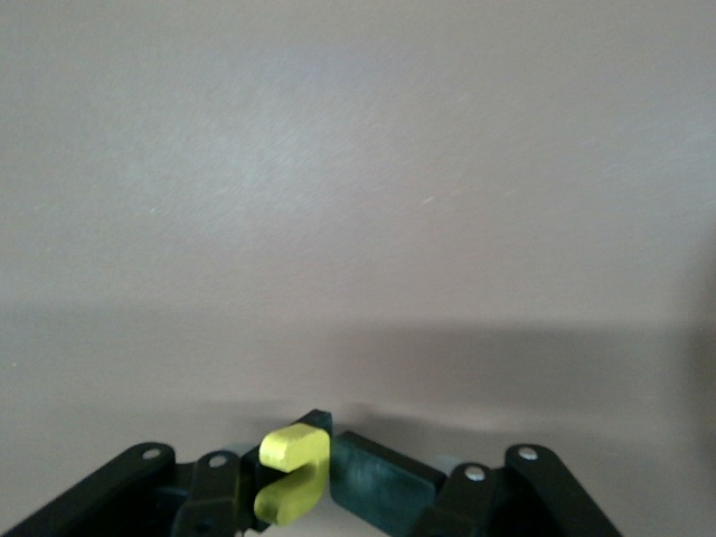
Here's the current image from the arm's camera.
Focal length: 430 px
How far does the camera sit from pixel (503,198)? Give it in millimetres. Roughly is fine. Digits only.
170
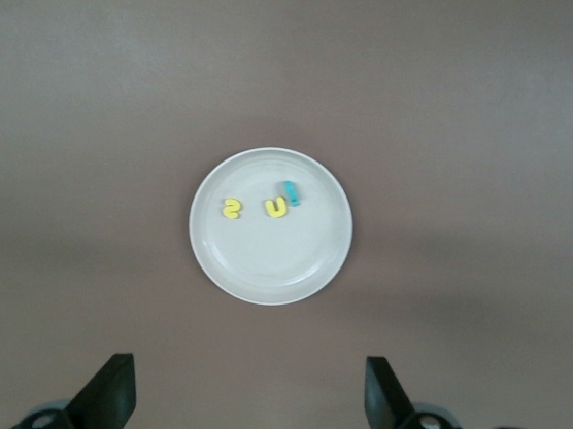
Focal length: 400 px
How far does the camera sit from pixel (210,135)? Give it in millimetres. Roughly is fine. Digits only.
492
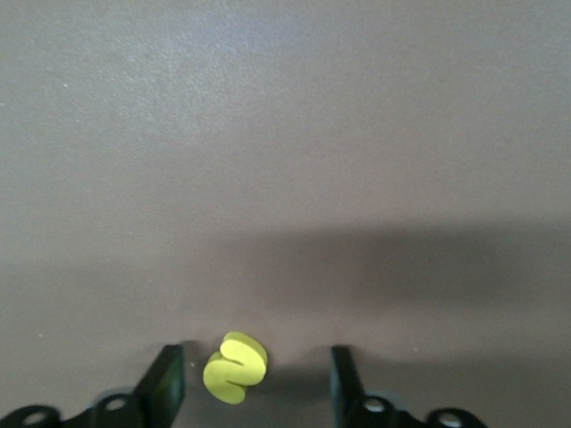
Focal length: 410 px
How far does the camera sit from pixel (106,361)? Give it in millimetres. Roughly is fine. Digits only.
165
